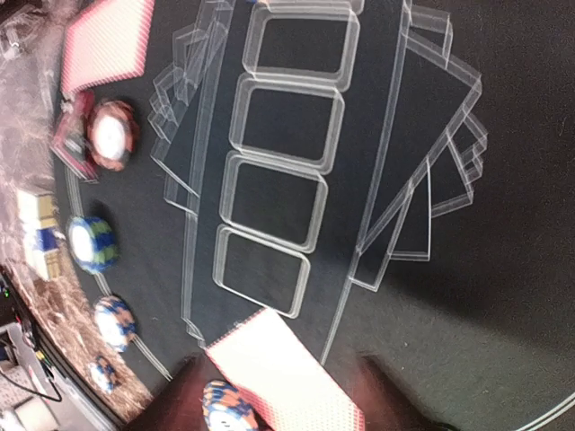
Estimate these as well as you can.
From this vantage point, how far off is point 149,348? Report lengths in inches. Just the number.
8.1
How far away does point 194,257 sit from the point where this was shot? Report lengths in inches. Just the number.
6.4
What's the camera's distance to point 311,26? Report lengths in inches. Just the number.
4.5
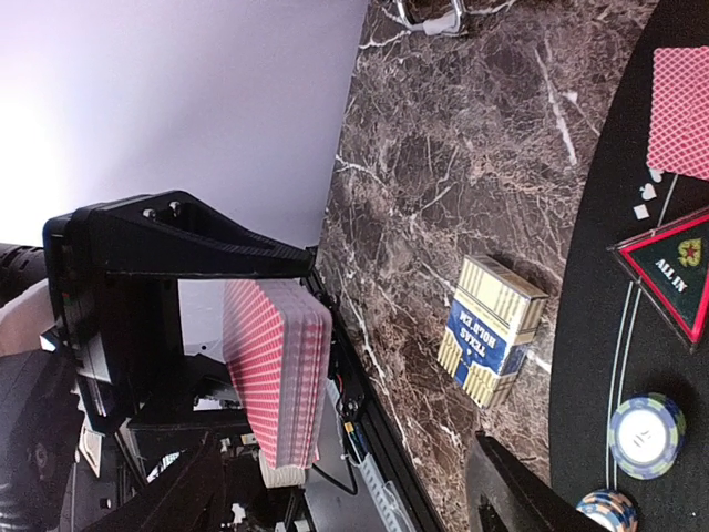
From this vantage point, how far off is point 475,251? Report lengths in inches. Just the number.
10.8
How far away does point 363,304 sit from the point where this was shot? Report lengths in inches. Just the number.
18.1
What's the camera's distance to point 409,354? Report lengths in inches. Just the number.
14.3
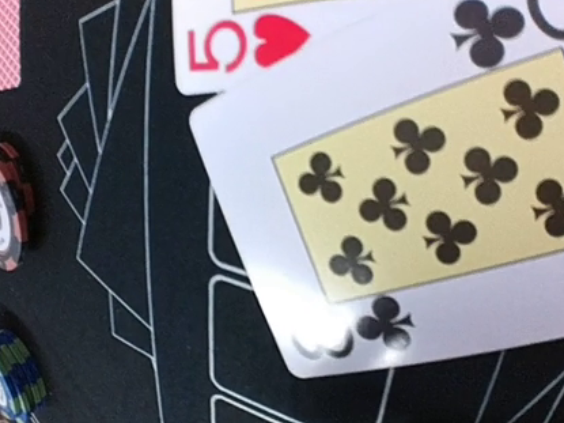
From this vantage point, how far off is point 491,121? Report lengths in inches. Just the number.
2.7
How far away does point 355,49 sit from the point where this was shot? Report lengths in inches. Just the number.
3.0
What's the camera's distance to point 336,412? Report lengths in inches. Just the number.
3.8
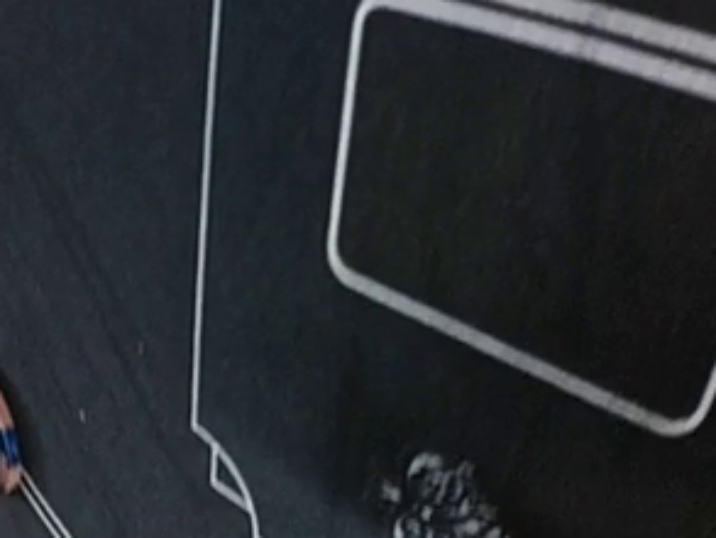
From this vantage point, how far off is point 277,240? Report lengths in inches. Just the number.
4.0
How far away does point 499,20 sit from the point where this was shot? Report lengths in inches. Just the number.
3.0
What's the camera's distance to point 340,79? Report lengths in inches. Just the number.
3.5
